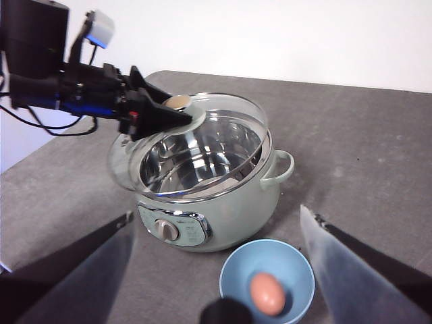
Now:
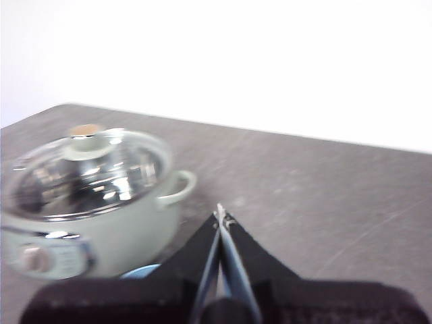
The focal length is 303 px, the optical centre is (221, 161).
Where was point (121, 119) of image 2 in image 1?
[210, 84]
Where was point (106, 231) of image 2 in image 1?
[220, 211]
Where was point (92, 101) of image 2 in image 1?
[182, 66]
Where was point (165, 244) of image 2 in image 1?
[268, 217]
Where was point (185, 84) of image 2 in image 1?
[274, 41]
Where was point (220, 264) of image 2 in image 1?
on the gripper
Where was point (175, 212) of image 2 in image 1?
[275, 187]
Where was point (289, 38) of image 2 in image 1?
out of view
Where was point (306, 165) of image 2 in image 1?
[414, 128]
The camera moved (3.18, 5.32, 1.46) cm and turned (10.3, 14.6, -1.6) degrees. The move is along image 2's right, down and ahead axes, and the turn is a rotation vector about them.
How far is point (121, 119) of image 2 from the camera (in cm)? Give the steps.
Same point in image 1: (210, 84)
Lens distortion: small
With the camera's turn undone = (210, 84) rotated by (-10.3, -14.6, 1.6) degrees = (133, 137)
Disparity in y = 137 - 119 = 18 px
Pixels from centre = 137 - 161 = -24 px
Depth = (focal length * move down - pixels from centre * move ahead) / disparity = (303 * 5.32 - (-24) * 1.46) / 18 = (1611.96 - (-35.04)) / 18 = 1647 / 18 = 91.5 cm
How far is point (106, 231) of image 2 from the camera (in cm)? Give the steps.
Same point in image 1: (220, 211)
Lens distortion: small
With the camera's turn undone = (220, 211) rotated by (-10.3, -14.6, 1.6) degrees = (136, 271)
Disparity in y = 271 - 231 = 40 px
Pixels from centre = 271 - 161 = 110 px
Depth = (focal length * move down - pixels from centre * move ahead) / disparity = (303 * 5.32 - 110 * 1.46) / 40 = (1611.96 - 160.6) / 40 = 1451.36 / 40 = 36.3 cm
